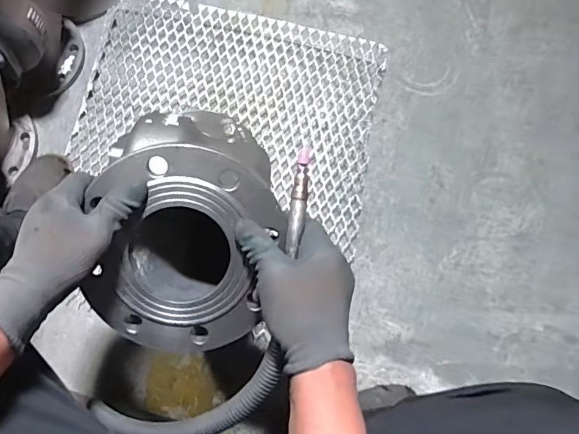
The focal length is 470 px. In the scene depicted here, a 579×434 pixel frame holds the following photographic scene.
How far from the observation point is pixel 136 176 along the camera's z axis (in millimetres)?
414

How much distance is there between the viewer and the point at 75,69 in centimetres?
85.8

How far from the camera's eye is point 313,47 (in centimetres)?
90.7

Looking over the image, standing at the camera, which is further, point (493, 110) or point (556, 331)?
point (493, 110)

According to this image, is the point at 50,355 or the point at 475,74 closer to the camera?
the point at 50,355

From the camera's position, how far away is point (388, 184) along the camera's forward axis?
919mm

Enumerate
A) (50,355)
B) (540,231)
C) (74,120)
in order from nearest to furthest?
(50,355)
(74,120)
(540,231)

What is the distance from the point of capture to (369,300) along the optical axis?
864mm

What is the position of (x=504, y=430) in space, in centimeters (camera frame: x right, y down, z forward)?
(15.0, 15.2, 38.3)

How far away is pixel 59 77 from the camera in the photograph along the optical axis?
844 millimetres

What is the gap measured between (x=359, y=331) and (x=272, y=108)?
1.429ft

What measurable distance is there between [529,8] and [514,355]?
2.401 feet

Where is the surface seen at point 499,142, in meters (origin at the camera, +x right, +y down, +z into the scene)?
(0.398, -0.151, 0.984)

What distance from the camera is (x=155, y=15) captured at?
0.874m

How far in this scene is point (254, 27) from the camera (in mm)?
896

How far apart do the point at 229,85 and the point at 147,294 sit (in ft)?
1.794

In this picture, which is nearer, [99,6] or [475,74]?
[99,6]

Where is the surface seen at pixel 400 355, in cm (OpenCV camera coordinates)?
(17.5, 22.8, 84.8)

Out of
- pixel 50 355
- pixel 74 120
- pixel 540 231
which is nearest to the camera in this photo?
pixel 50 355

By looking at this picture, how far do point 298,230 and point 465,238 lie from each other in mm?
564

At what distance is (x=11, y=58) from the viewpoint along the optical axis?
2.233 ft

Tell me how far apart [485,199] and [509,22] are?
41.3 cm

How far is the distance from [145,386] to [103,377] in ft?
0.235
